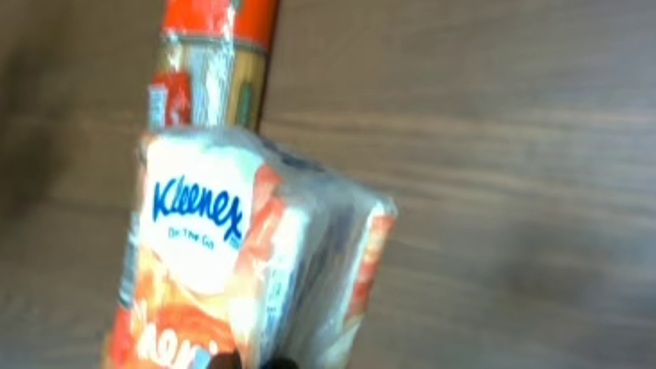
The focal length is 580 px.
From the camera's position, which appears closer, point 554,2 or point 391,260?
point 554,2

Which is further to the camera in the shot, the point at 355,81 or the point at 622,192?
the point at 355,81

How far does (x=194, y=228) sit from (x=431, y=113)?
227mm

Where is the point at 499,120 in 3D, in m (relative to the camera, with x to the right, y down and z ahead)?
(0.083, -0.032, 0.297)

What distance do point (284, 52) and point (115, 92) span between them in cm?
16.0

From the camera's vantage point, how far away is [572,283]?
274 mm

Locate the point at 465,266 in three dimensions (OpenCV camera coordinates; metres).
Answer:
(0.067, 0.040, 0.299)

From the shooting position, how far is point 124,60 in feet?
1.450

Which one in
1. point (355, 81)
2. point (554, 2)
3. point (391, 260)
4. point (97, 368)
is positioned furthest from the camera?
point (97, 368)

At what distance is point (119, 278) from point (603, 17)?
0.347 m

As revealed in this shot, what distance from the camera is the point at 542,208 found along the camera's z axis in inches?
11.16

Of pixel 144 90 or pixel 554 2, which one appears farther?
pixel 144 90

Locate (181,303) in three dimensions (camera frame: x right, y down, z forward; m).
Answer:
(-0.028, 0.023, 0.108)

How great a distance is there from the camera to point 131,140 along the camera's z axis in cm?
42.8

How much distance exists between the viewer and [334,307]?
0.104 m

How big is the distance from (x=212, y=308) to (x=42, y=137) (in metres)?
0.452

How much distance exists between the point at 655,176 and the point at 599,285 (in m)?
0.052

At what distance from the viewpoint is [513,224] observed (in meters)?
0.289

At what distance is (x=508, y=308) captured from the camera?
0.287m

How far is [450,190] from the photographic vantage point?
306 mm

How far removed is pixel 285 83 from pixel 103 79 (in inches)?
7.11

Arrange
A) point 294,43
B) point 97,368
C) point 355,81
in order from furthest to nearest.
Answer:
1. point 97,368
2. point 294,43
3. point 355,81

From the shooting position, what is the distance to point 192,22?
35.9cm
